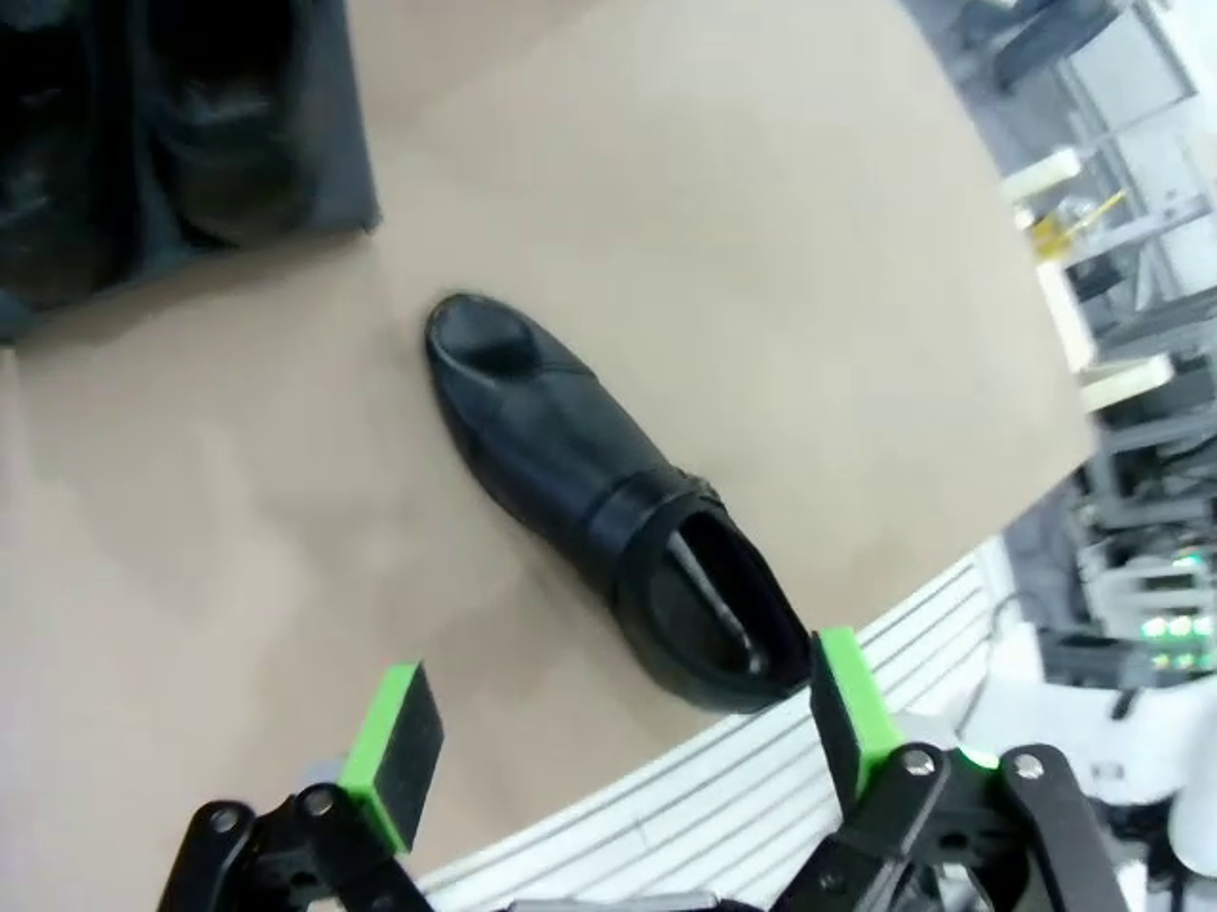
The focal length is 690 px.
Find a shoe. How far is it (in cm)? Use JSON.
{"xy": [609, 513], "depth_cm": 31.3}
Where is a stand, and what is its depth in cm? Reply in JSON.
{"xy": [286, 135], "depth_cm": 20.9}
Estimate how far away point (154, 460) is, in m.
0.298
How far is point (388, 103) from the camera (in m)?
0.378
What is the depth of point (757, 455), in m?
0.444
